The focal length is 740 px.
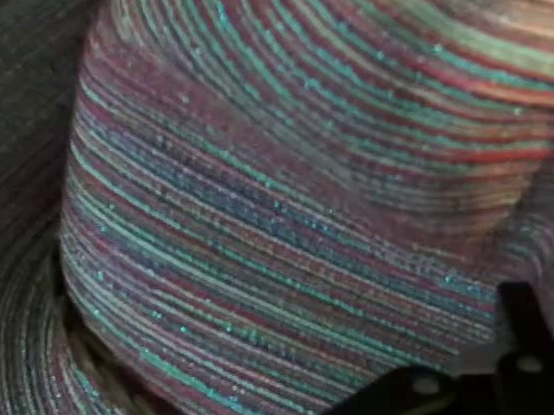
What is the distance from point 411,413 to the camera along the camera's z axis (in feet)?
0.359

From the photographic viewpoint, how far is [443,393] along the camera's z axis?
0.116 meters

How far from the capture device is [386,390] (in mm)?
116

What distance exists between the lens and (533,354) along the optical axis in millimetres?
125

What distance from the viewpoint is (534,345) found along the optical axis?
130mm

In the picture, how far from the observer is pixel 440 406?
0.114 m

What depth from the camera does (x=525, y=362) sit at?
121mm
